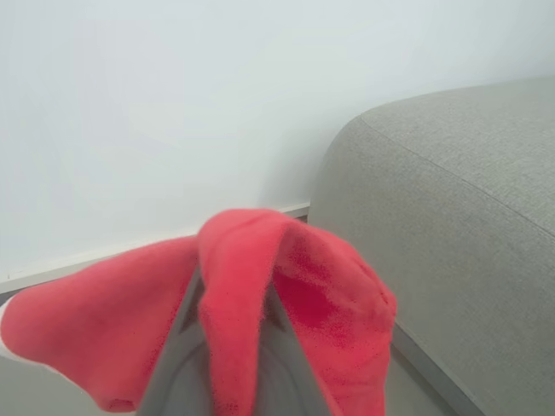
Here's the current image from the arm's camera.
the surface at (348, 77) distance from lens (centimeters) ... 79.8
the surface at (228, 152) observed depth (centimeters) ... 75.9
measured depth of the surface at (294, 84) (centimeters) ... 75.0
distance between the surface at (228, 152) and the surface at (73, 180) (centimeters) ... 26.8
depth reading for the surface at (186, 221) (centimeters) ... 79.5
